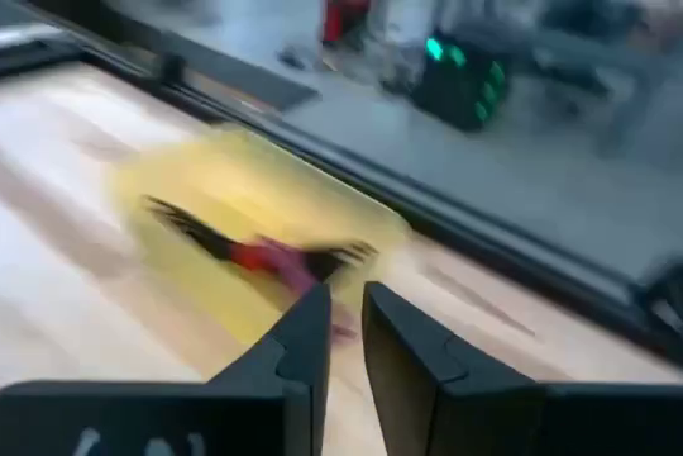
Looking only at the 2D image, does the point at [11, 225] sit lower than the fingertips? No.
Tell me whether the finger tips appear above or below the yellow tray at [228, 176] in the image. In the image, the finger tips are below the yellow tray at [228, 176].
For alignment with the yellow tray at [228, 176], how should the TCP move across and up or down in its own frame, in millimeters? The in-plane displacement from the gripper axis to the yellow tray at [228, 176] amounts to 86 mm to the left and 32 mm down.
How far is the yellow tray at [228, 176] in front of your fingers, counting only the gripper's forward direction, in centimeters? 28.0 cm from the fingertips.
